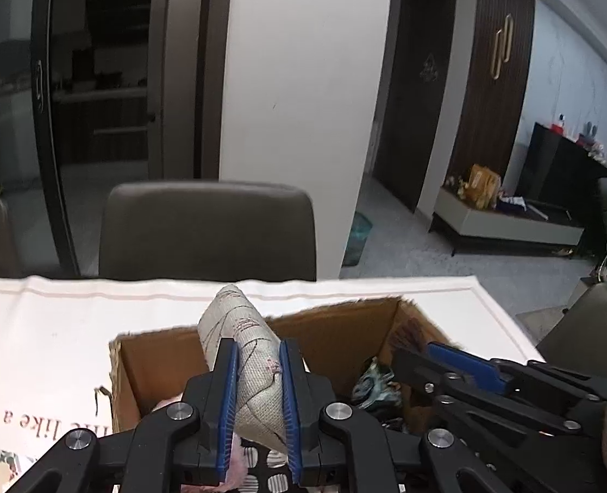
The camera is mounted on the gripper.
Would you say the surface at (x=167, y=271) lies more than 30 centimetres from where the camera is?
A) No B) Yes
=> B)
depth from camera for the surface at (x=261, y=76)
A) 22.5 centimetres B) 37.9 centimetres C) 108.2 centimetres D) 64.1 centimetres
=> C)
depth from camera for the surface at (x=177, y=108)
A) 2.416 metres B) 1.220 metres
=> B)
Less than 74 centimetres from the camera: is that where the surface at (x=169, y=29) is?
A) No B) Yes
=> A)
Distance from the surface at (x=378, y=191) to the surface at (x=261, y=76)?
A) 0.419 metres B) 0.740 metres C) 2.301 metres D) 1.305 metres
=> C)
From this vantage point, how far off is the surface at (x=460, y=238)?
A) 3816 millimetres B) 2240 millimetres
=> B)
